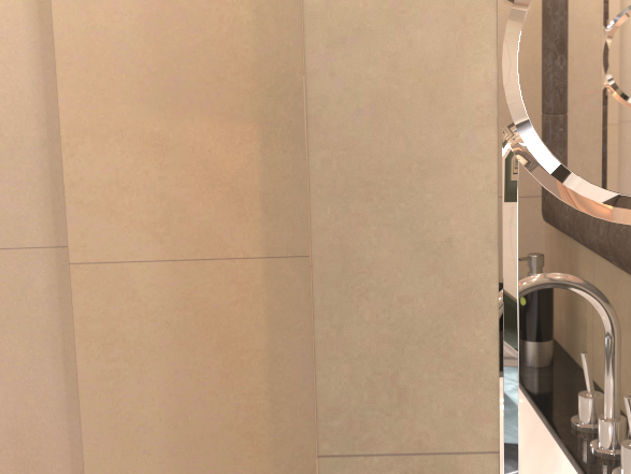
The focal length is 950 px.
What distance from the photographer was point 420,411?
706 millimetres

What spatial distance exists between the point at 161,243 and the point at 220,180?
134 mm

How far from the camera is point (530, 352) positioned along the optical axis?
0.69m

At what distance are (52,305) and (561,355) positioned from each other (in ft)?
3.67

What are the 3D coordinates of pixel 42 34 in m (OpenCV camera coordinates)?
(-0.45, -0.33, 1.54)

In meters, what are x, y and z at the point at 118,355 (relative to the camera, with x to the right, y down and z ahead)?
(-0.31, 0.18, 1.48)

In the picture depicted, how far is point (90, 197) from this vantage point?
1.44 meters

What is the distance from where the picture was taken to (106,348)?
1.48m

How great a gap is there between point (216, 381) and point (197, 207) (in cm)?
27

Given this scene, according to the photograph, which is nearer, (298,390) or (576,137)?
(576,137)

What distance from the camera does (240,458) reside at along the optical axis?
151 cm

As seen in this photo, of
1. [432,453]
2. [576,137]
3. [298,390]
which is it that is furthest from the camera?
[298,390]

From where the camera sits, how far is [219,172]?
1.43 meters

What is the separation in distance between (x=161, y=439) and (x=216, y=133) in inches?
19.3

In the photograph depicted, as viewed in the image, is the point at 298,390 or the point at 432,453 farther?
the point at 298,390

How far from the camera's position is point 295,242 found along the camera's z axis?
4.77ft

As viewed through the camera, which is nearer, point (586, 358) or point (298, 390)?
point (586, 358)

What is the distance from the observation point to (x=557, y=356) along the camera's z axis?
2.28 ft

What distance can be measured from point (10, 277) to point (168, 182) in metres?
0.38

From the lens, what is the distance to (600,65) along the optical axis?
2.16 ft

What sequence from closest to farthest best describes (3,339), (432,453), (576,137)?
(576,137) → (432,453) → (3,339)

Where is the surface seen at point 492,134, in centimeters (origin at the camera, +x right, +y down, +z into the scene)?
(12, -7, 67)

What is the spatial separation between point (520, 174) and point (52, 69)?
3.54 feet
